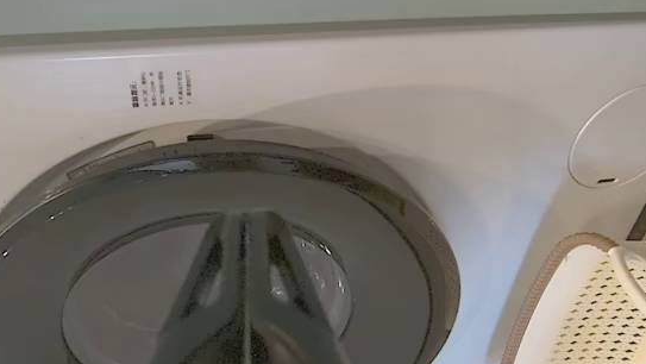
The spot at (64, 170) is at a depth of 45.5 cm.
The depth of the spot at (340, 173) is 45.2 cm.
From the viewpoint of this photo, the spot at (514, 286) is 67.1 cm away.
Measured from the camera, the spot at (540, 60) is 48.7 cm away.
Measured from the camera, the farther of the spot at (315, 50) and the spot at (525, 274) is the spot at (525, 274).
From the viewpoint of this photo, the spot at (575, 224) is 62.6 cm away.
